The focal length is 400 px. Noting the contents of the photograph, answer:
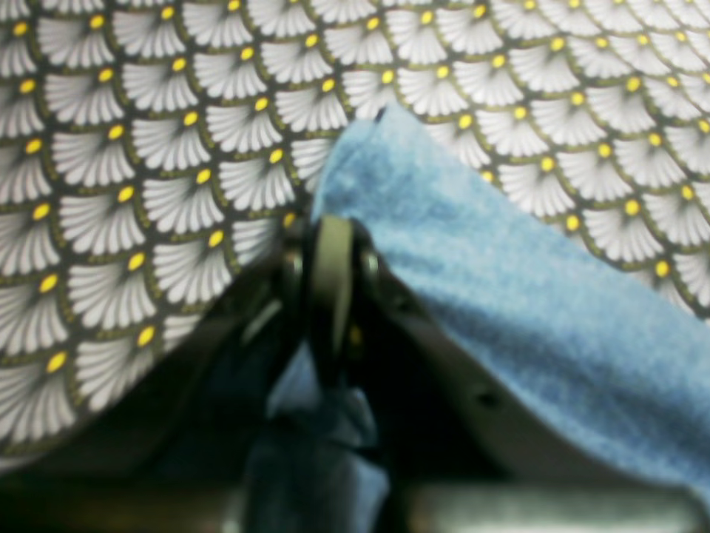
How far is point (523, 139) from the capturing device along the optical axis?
18.0 cm

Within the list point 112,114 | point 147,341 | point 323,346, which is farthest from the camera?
point 112,114

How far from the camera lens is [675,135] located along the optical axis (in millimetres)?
195

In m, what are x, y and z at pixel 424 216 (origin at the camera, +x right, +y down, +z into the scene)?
(0.024, -0.017, 0.143)

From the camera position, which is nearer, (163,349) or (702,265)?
(163,349)

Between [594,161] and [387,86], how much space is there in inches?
3.72

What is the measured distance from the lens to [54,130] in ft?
0.471

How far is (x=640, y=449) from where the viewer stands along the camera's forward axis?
13.7 centimetres

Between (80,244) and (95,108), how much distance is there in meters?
0.058

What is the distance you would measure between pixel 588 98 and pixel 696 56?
0.075 metres

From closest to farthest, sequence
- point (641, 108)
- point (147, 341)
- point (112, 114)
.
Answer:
point (147, 341) → point (112, 114) → point (641, 108)

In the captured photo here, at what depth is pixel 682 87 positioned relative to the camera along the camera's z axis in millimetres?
207

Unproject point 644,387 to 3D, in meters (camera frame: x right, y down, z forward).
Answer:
(0.091, 0.038, 0.135)

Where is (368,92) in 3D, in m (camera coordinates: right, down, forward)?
(0.005, -0.074, 0.174)

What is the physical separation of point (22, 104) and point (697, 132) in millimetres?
291

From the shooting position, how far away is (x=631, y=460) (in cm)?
13.5

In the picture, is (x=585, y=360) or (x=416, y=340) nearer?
(x=416, y=340)

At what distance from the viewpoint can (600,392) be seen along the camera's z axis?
135 mm

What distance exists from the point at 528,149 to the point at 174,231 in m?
0.148

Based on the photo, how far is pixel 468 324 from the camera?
13.3 cm

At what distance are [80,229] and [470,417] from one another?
139 millimetres

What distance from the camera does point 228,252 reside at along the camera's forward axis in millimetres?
139

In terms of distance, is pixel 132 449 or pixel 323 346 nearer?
pixel 132 449
